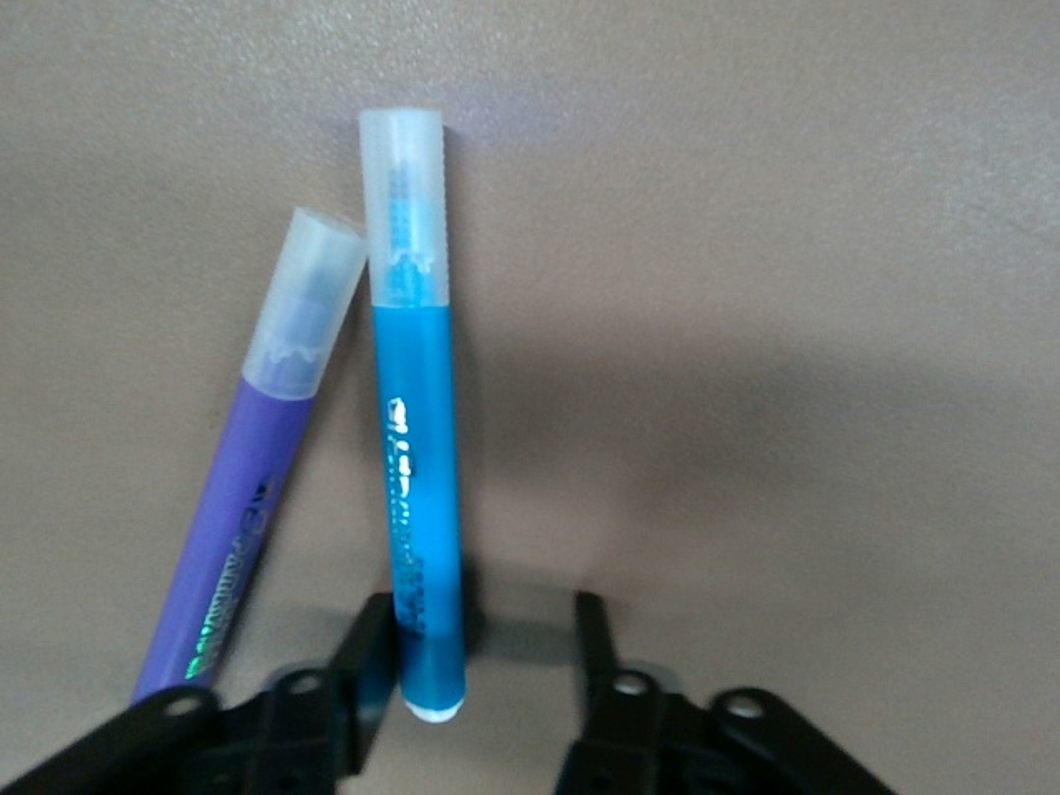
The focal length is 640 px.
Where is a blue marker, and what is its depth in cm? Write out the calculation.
Position in the image: (411, 481)
Edge pixels: (399, 108), (435, 723)
Apparent size = sqrt((435 - 399)**2 + (723 - 108)**2) = 616 px
Actual size ~ 12.7 cm
Depth = focal length * actual size / apparent size = 640 * 12.7 / 616 = 13.2 cm
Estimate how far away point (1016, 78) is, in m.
0.117
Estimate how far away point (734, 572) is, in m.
0.146
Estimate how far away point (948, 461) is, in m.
0.138
